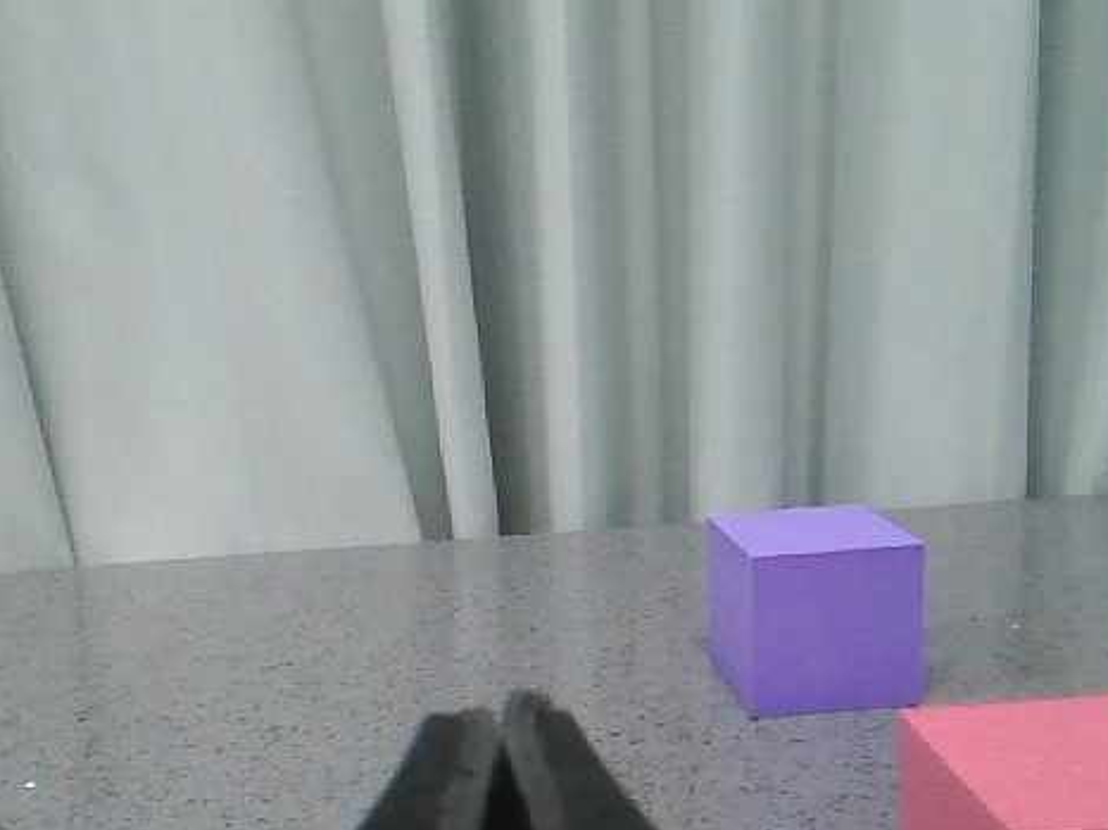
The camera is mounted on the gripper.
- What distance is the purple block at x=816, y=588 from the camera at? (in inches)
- approximately 15.8 in
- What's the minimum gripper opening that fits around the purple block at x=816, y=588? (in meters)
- approximately 0.077 m
